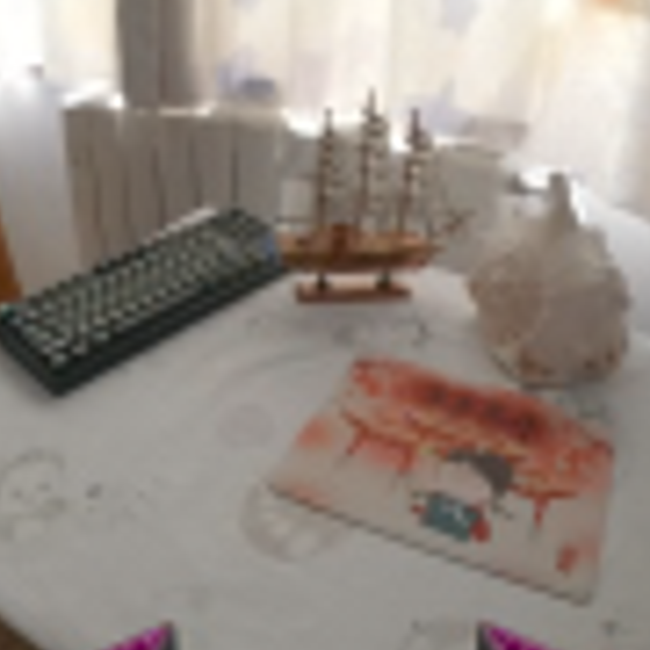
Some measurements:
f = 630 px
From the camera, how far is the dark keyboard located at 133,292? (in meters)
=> It's roughly 0.627 meters from the lens.
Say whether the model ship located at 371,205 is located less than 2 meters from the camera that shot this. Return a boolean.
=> true
